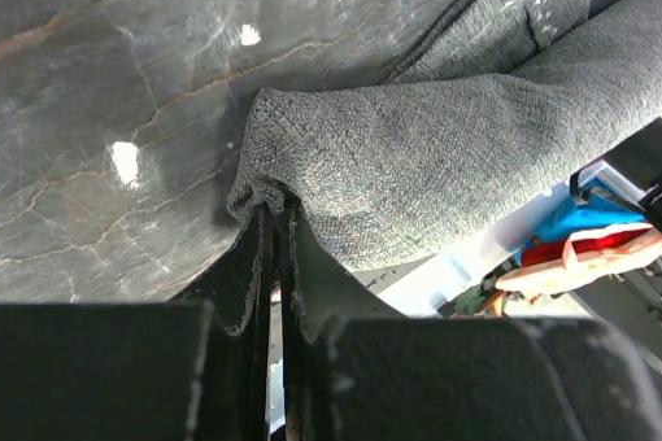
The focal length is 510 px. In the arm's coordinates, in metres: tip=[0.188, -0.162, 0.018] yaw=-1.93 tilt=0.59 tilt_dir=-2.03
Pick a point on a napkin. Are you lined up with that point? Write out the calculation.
Napkin: at (445, 162)
Spot straight below the gripper: (250, 178)
Error right in the image ≈ 0.047 m
Error up in the image ≈ 0.008 m
Image right, in the arm's axes = (cos(yaw), sin(yaw)) = (cos(-1.93), sin(-1.93)) = (-0.352, -0.936)
Image up, in the arm's axes = (-sin(yaw), cos(yaw)) = (0.936, -0.352)
Move = error right × image right + error up × image up = 0.047 × (-0.352, -0.936) + 0.008 × (0.936, -0.352) = (-0.009, -0.047) m
New position = tip + move = (0.188, -0.162) + (-0.009, -0.047) = (0.179, -0.209) m
Distance to move = √((-0.009)² + (-0.047)²) = 0.048 m
Lined up (within 0.02 m)? 0.048 ≥ 0.02, so no
